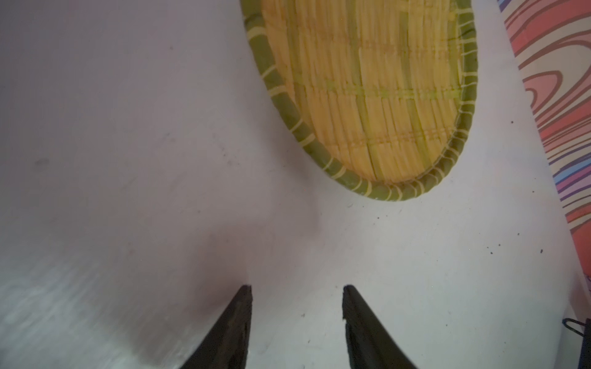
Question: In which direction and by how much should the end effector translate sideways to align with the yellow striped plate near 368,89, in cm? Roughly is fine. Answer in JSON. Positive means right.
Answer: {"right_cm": 4}

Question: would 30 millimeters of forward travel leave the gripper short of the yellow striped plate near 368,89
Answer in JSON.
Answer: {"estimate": true}

